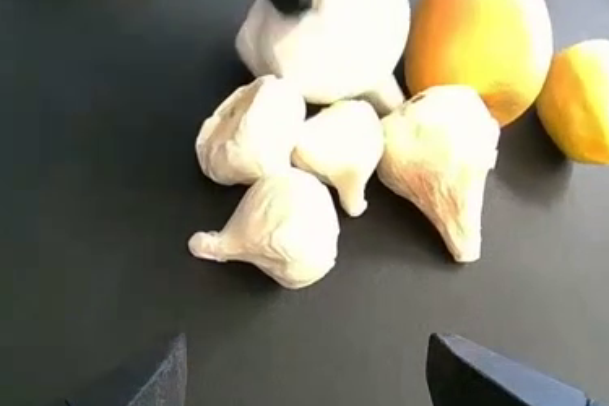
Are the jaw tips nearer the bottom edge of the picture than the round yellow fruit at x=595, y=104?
Yes.
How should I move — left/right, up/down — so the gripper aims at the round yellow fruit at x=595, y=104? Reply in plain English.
Needs 14.3 centimetres to the right and 4.4 centimetres up to point at the round yellow fruit at x=595, y=104.
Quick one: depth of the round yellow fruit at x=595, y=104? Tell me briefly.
25.0 centimetres or so.
